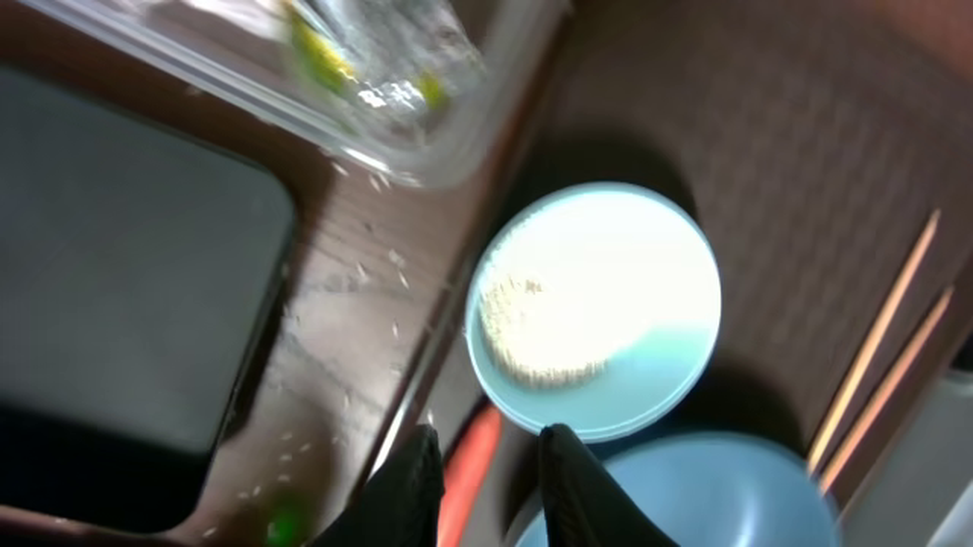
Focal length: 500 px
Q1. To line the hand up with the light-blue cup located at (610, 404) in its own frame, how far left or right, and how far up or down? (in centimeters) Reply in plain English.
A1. Aligning the claw with the light-blue cup located at (610, 404) in the end effector's frame takes 6.2 centimetres right and 10.0 centimetres down.

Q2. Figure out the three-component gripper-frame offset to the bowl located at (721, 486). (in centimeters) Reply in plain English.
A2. In the tool frame, the bowl located at (721, 486) is offset from the fingertips by 14.7 centimetres right, 18.5 centimetres down and 14.8 centimetres forward.

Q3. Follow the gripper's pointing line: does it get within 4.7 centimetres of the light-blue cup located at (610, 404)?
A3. no

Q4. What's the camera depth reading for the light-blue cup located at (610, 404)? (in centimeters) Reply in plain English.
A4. Relative to the camera, the light-blue cup located at (610, 404) sits at a depth of 25.3 centimetres.

